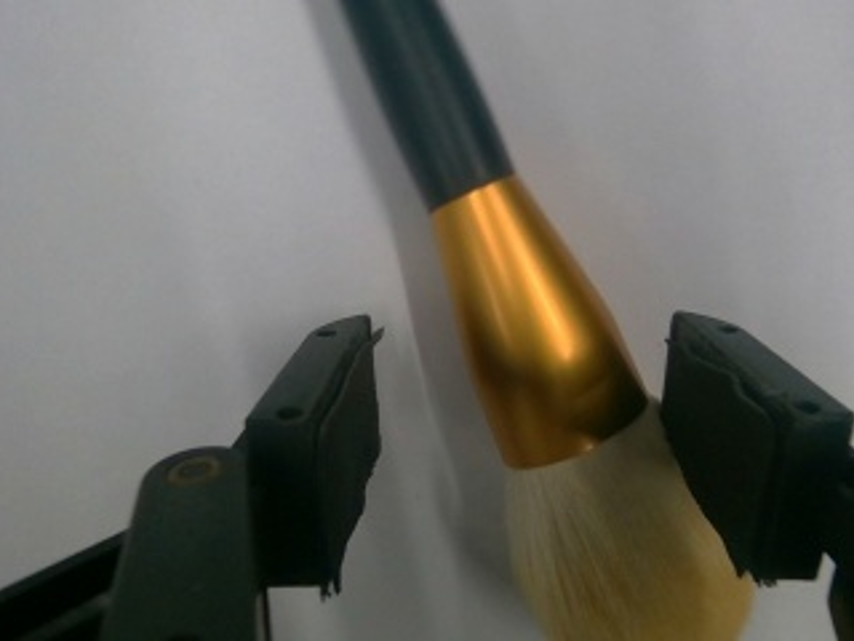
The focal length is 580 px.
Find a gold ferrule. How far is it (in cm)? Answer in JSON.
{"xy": [561, 391], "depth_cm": 8.3}
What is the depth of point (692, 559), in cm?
8.5
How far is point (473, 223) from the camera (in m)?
0.082
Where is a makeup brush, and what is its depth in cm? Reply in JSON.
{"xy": [620, 556], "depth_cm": 8.3}
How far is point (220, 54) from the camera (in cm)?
9.9
